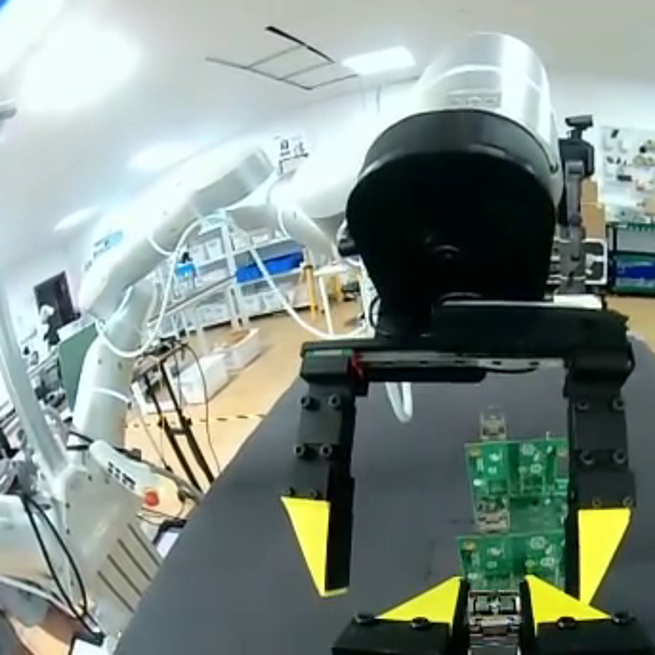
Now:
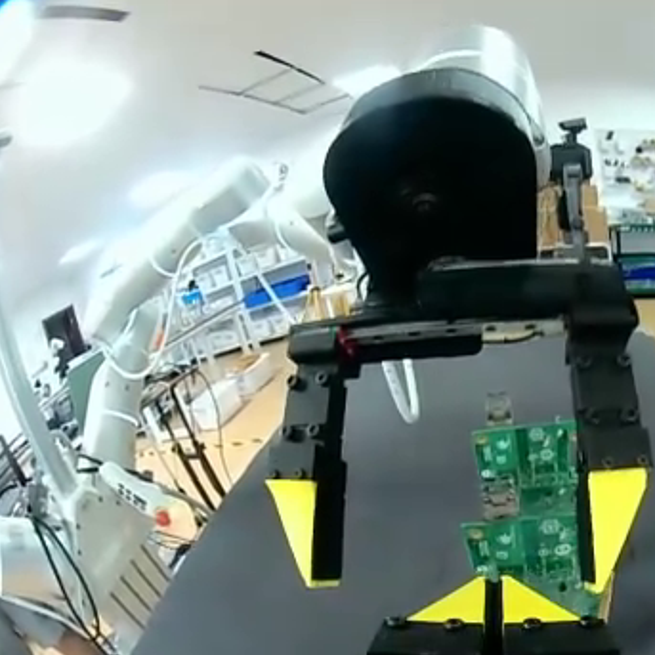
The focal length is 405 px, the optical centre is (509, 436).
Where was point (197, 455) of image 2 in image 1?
[183, 430]
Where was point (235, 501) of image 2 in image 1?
[227, 487]
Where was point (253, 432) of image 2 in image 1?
[239, 409]
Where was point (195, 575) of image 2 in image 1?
[187, 563]
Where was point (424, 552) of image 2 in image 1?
[413, 548]
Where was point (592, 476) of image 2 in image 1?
[582, 513]
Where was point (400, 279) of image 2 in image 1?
[411, 307]
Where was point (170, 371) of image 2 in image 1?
[160, 345]
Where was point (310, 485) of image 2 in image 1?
[324, 505]
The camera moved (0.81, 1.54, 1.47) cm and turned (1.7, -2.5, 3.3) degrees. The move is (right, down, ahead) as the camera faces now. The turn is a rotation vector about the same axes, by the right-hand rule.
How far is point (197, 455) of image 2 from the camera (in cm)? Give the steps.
In image 1: (183, 430)
Lens distortion: too large to triangulate
Depth ≈ 128.3 cm
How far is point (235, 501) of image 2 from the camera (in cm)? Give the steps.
In image 1: (227, 487)
Lens distortion: too large to triangulate
Depth ≈ 44.2 cm
